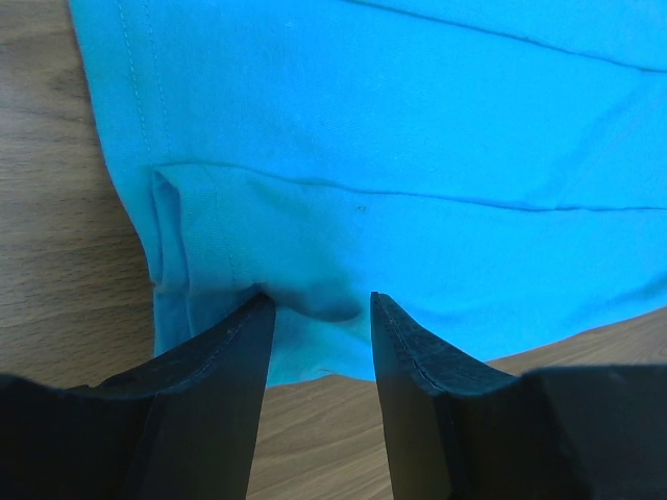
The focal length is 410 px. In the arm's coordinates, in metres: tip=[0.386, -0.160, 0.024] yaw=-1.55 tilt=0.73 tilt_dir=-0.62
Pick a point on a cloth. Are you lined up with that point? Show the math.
Cloth: pixel (456, 158)
Going straight down, the gripper lands at: (311, 292)
Offset right in the image ≈ 0.070 m
Offset up in the image ≈ 0.047 m
Image right, in the arm's axes = (cos(yaw), sin(yaw)) = (cos(-1.55), sin(-1.55)) = (0.021, -1.000)
Image up, in the arm's axes = (-sin(yaw), cos(yaw)) = (1.000, 0.021)
Move = offset right × image right + offset up × image up = 0.070 × (0.021, -1.000) + 0.047 × (1.000, 0.021) = (0.048, -0.069) m
Goal = tip + move = (0.386, -0.160) + (0.048, -0.069) = (0.434, -0.229) m
Length of the move = √(0.048² + (-0.069)²) = 0.084 m
Lined up (within 0.02 m)? 0.084 ≥ 0.02, so no
